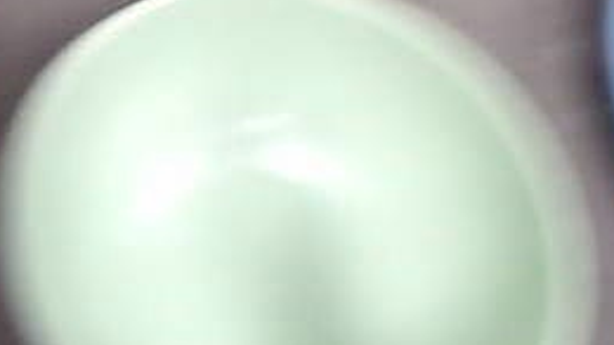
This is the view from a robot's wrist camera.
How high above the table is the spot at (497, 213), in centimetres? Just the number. 3.1
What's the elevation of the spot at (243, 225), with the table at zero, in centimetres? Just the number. 0.0
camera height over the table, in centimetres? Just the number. 28.5
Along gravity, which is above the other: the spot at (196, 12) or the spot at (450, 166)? spot at (196, 12)
